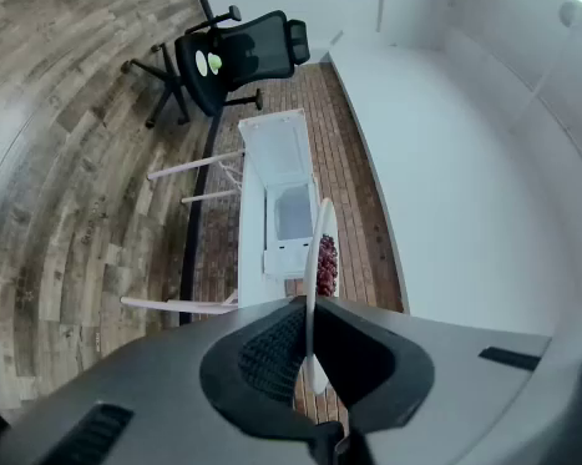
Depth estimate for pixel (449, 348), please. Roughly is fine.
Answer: 2 in
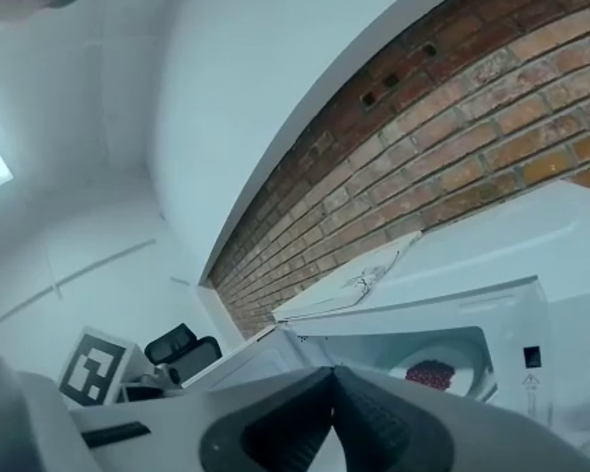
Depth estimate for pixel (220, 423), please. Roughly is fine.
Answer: 2 in
